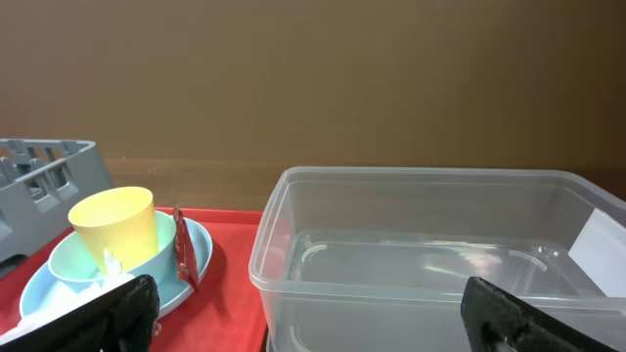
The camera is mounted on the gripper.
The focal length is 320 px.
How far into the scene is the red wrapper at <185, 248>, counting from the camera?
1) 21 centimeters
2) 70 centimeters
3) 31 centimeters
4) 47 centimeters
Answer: 3
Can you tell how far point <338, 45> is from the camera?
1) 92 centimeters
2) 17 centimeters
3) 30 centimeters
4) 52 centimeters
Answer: 4
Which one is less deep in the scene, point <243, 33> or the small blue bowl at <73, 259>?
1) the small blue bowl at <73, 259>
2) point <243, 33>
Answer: 1
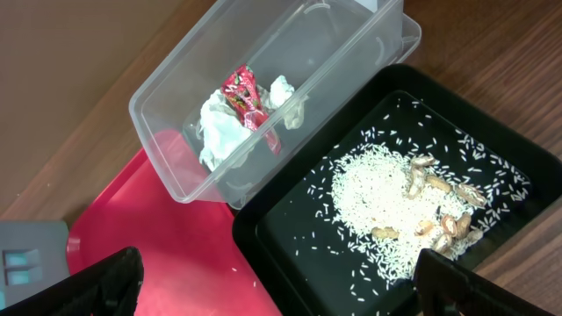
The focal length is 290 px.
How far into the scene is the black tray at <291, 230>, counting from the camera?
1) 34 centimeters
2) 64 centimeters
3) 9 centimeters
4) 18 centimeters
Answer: 1
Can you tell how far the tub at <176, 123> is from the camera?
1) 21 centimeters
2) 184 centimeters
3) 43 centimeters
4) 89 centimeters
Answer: 3
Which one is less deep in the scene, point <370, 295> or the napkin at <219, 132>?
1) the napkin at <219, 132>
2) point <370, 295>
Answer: 2
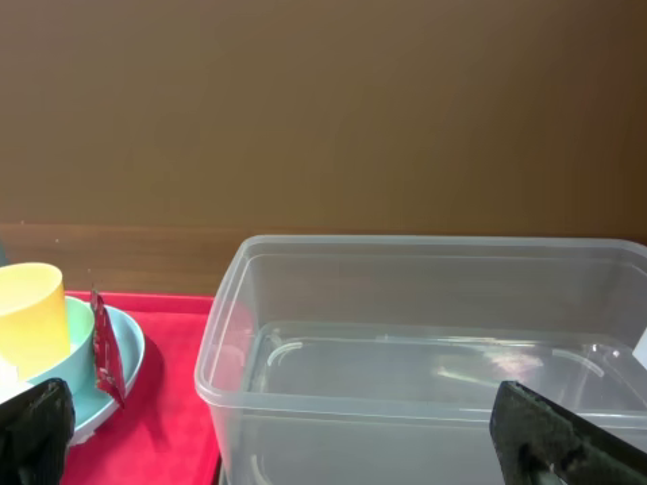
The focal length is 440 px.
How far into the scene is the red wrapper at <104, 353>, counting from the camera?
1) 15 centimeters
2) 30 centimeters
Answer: 2
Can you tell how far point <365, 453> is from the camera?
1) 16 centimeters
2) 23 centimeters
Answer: 2
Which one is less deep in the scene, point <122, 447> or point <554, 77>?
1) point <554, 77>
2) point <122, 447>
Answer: 2
